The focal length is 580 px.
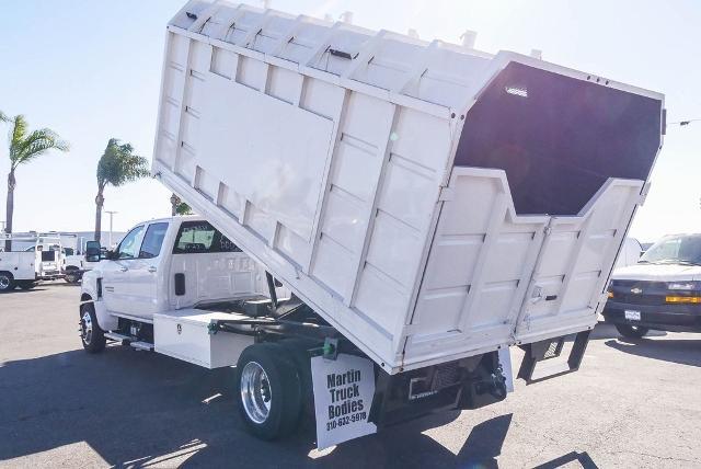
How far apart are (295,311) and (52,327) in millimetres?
8739

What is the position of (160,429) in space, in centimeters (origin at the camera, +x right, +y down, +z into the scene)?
(-178, 182, 542)

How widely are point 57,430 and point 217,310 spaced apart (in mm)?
2150

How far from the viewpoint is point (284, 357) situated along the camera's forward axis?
4965 mm

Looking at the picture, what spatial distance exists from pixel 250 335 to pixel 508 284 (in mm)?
2529

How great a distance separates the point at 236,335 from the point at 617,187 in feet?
12.5

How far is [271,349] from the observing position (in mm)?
5039

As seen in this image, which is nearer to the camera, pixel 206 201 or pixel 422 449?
pixel 422 449

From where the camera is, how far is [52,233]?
2466 centimetres

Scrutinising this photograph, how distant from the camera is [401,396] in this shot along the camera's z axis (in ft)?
14.3

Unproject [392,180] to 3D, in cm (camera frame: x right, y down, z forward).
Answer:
(28, -36, 385)

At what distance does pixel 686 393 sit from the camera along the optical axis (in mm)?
6707

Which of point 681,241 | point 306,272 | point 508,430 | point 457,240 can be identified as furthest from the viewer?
point 681,241

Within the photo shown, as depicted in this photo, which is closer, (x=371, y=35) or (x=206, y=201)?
(x=371, y=35)

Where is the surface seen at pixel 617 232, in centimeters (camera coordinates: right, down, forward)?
(239, -1, 517)

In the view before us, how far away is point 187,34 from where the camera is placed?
19.8ft

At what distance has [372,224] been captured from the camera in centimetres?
399

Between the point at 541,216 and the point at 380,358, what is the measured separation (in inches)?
64.4

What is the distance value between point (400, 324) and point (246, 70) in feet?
9.70

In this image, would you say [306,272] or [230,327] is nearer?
[306,272]

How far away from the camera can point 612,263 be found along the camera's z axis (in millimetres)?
5250

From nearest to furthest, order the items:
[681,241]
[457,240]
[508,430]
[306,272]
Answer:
[457,240] → [306,272] → [508,430] → [681,241]

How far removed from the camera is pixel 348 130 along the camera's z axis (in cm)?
421
